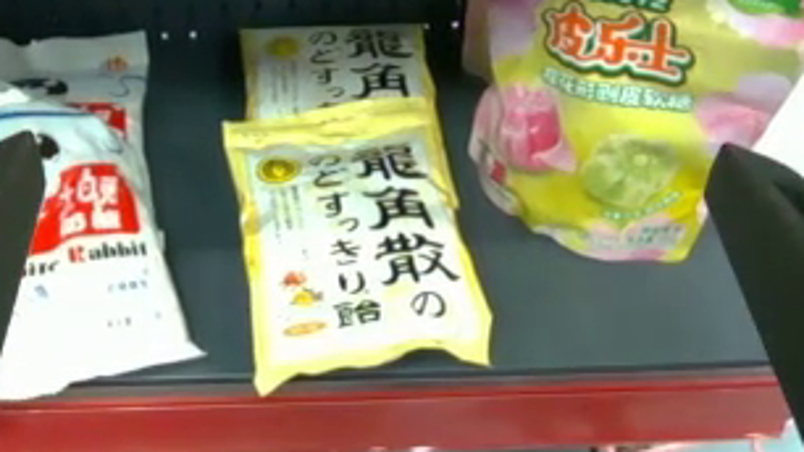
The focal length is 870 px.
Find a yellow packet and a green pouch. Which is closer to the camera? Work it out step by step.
Yellow packet: at (358, 232), depth: about 46.7 cm
Green pouch: at (631, 32), depth: about 41.3 cm
Comparison: 41.3 < 46.7
Answer: green pouch
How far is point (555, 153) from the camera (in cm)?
46.1
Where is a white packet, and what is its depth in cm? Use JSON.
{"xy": [69, 206], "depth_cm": 43.9}
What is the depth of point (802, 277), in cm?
10.6
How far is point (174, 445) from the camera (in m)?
0.43
